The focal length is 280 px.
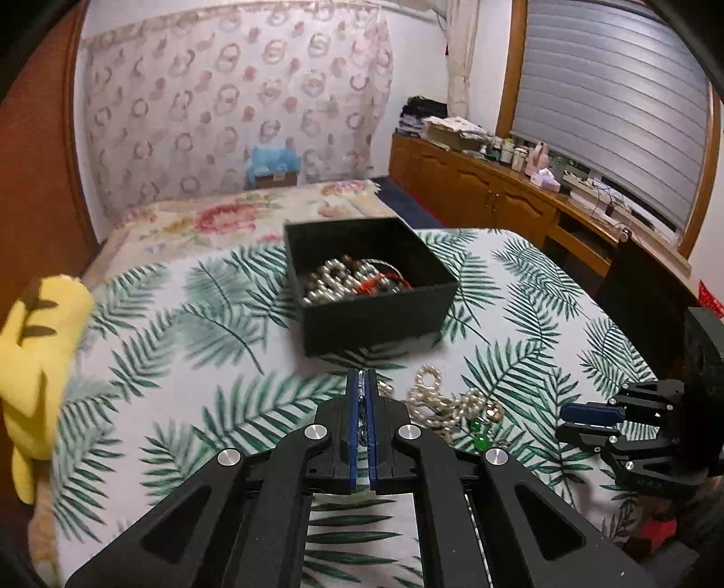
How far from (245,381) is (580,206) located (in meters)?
1.615

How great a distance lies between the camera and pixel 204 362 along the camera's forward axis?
0.201 metres

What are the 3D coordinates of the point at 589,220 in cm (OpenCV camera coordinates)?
(103.3, -39.9, 90.1)

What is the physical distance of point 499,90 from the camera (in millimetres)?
1358

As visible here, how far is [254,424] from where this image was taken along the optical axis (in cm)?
17.0

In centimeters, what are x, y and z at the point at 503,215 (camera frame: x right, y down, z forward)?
(77.4, -50.1, 131.8)

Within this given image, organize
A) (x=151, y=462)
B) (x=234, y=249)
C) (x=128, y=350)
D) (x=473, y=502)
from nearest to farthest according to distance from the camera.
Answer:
1. (x=473, y=502)
2. (x=151, y=462)
3. (x=128, y=350)
4. (x=234, y=249)

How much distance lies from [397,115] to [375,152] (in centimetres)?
38.9

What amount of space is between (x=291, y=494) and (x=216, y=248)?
0.949 metres

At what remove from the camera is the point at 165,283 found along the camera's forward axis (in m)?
0.266

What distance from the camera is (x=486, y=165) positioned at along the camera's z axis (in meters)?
1.344

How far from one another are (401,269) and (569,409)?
221 millimetres

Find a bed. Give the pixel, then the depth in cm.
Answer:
(235,212), 105.6 cm

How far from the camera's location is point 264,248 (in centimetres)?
32.7

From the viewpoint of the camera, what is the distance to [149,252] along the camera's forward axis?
2.510 feet

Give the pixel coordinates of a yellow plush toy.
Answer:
(31,343)

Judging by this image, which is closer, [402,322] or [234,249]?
[402,322]

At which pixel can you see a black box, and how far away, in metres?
(368, 280), 0.261 metres

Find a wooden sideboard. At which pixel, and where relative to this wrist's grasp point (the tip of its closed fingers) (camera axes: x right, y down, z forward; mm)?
(489,190), offset (723, -702, 1228)

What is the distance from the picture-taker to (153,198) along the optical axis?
1.486 metres

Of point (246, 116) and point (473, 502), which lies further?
point (246, 116)
